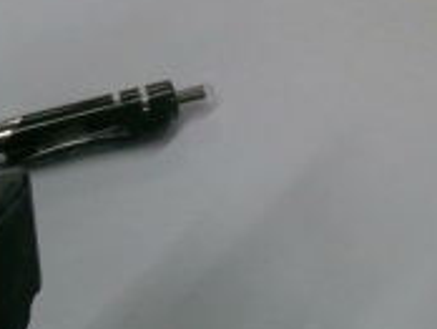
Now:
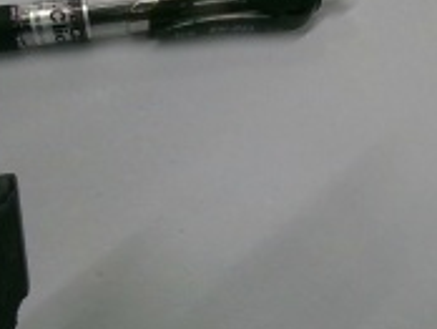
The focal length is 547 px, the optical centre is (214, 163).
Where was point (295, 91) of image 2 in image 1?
[157, 208]
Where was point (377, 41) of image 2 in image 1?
[242, 142]
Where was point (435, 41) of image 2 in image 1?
[300, 135]
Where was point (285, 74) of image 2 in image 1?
[147, 190]
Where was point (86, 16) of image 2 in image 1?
out of view
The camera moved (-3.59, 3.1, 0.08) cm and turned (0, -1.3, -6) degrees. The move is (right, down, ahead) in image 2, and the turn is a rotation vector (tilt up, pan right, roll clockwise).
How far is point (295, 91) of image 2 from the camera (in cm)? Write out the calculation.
In image 1: (157, 208)
Lens distortion: small
Without the rotation = (157, 208) rotated by (0, 1.3, 6) degrees = (165, 202)
Disparity in x = 165 - 295 = -130 px
Pixels from centre = 165 - 214 = -49 px
Depth = (focal length * move right - pixels from centre * move ahead) / disparity = (547 * (-3.59) - (-49) * 0.08) / (-130) = (-1963.73 - (-3.92)) / (-130) = -1959.81 / (-130) = 15.1 cm
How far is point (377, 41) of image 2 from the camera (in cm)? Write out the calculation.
In image 1: (242, 142)
Lens distortion: small
Without the rotation = (242, 142) rotated by (0, 1.3, 6) degrees = (256, 146)
Disparity in x = 256 - 377 = -121 px
Pixels from centre = 256 - 214 = 42 px
Depth = (focal length * move right - pixels from centre * move ahead) / disparity = (547 * (-3.59) - 42 * 0.08) / (-121) = (-1963.73 - 3.36) / (-121) = -1967.09 / (-121) = 16.3 cm
